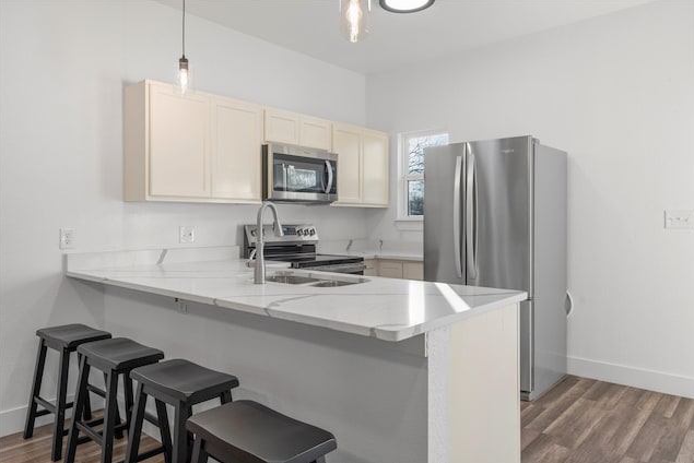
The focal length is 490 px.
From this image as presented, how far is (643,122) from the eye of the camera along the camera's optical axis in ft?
11.5

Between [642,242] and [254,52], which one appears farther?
[254,52]

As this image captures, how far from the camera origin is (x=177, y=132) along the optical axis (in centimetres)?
323

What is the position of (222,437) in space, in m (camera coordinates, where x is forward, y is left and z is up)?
(1.39, 0.35, -0.58)

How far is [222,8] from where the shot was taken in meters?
3.56

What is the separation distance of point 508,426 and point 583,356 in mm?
2193

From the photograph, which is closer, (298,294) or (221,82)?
(298,294)

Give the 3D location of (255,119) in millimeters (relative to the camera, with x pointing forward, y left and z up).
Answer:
(3719, 692, 845)

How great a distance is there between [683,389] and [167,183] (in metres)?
3.68

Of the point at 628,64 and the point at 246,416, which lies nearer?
the point at 246,416

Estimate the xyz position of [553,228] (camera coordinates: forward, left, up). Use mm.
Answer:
(3549, -1488, 20)

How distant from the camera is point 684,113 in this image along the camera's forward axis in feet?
10.9

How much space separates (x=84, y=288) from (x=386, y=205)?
9.25 feet

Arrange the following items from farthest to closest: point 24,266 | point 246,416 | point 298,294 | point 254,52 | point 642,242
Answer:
1. point 254,52
2. point 642,242
3. point 24,266
4. point 298,294
5. point 246,416

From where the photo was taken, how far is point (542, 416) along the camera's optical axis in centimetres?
294

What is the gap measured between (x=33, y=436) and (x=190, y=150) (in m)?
1.91

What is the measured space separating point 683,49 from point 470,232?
1.88 metres

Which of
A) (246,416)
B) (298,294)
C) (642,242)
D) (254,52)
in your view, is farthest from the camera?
(254,52)

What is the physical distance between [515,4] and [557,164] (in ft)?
3.86

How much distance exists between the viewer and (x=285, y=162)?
385 cm

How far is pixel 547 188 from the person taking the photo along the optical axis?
11.3 feet

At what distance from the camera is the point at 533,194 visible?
325 cm

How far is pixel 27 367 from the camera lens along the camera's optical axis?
2890mm
